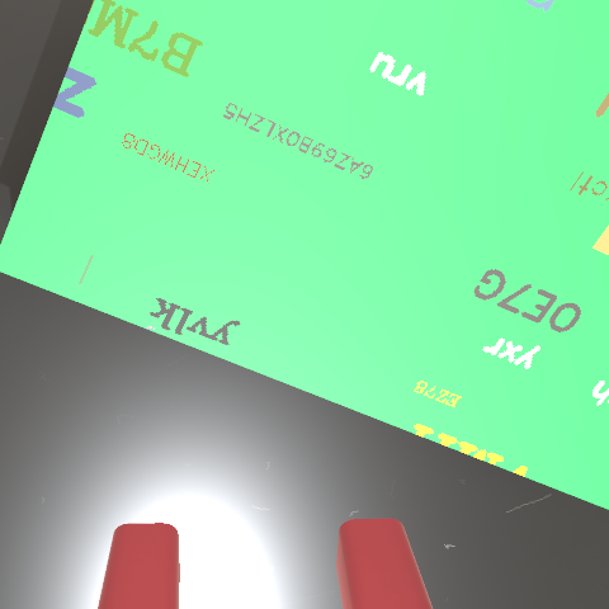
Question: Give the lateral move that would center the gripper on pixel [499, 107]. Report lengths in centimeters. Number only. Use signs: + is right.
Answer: +4.5

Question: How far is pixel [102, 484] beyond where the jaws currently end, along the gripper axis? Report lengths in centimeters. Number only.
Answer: 7.8

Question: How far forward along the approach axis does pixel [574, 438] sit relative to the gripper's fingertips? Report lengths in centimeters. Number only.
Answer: 6.5

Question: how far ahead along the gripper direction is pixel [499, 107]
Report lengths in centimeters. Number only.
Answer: 6.8

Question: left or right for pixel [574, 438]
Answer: right

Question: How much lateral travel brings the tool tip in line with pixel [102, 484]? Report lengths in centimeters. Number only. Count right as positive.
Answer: -3.1

